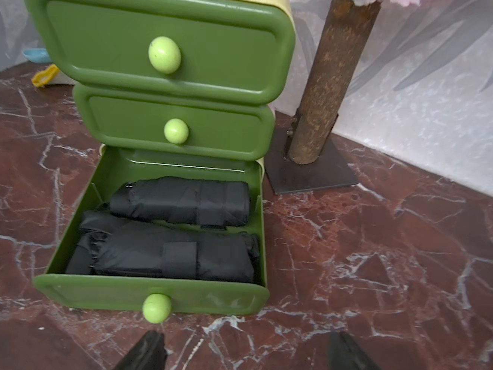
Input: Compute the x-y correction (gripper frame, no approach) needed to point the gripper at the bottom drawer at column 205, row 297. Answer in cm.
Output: left 3.7 cm, down 8.7 cm
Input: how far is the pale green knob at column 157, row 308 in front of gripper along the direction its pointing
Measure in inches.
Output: 3.5 in
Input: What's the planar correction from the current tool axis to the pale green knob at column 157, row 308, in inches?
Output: left 3.0 in, down 3.5 in
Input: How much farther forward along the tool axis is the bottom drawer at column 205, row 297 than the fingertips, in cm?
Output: 10.1 cm
